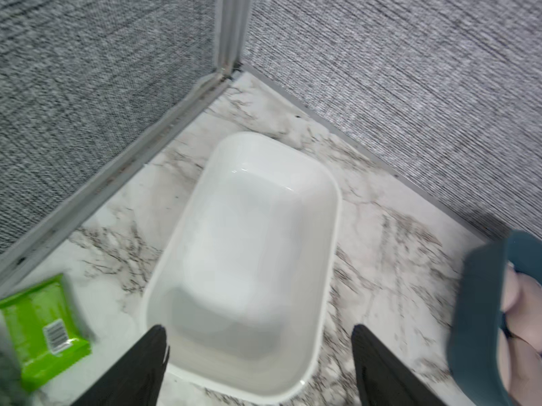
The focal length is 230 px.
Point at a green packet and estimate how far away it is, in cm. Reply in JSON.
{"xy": [49, 344], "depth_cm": 20.0}
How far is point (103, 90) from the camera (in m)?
0.273
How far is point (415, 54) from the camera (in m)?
0.313
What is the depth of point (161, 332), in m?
0.092
